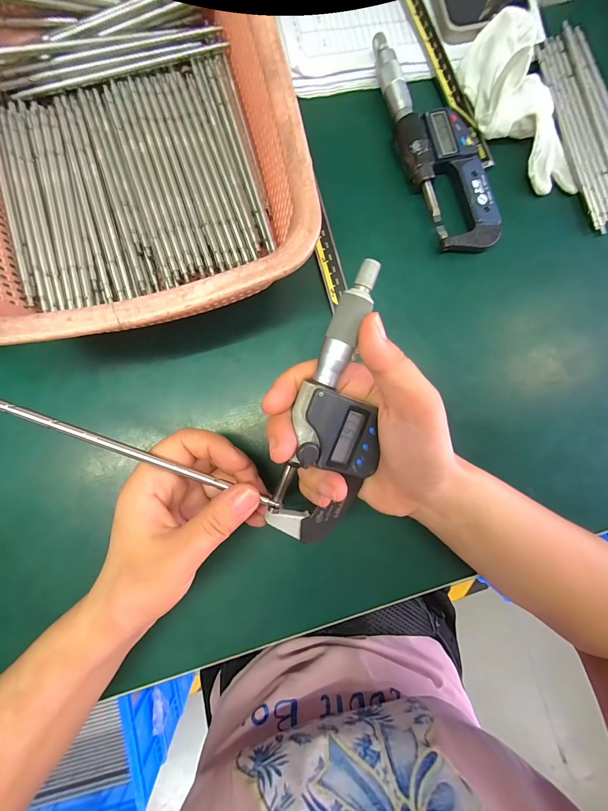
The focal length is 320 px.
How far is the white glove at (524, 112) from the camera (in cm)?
24.9
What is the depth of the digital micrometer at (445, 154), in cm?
25.3
